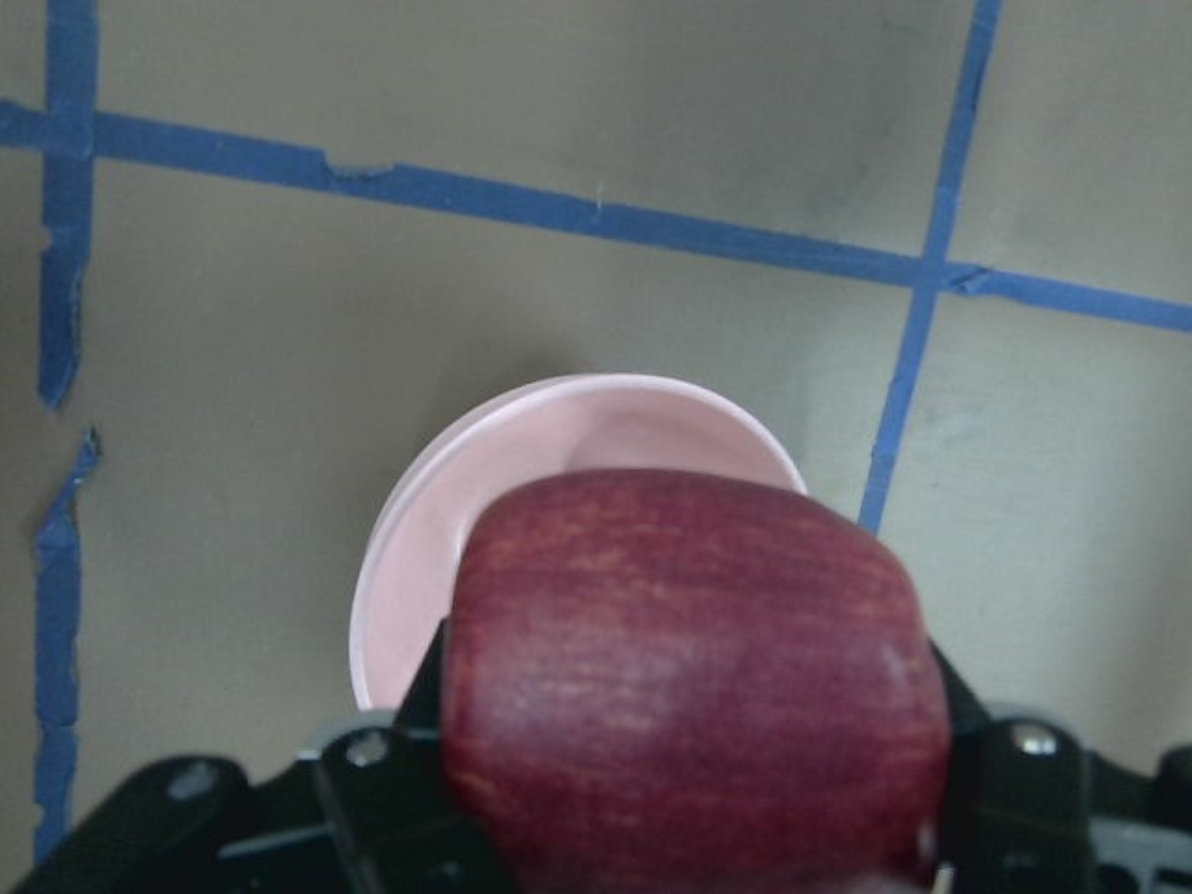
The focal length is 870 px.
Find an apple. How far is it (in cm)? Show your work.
Location: (693, 690)
Edges: (444, 681), (941, 681)
Size in the image = 941 - 444 = 497 px
True size ~ 6.6 cm
Depth = focal length * true size / size in the image = 870 * 6.6 / 497 = 11.6 cm
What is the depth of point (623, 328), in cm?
25.2
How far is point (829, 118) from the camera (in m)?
0.258
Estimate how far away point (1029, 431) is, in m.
0.321
